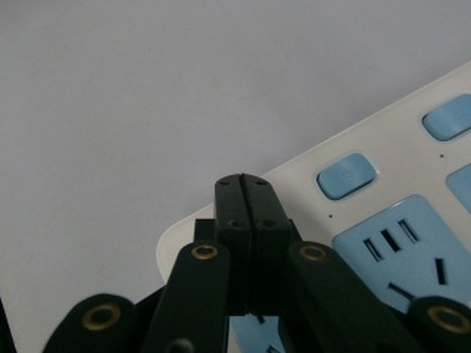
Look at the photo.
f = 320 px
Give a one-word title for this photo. Gripper
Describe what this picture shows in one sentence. A black robot gripper with its fingers together is held over a white power strip with blue sockets and switches, which lies on a plain pale grey surface.
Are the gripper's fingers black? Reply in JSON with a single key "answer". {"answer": "yes"}
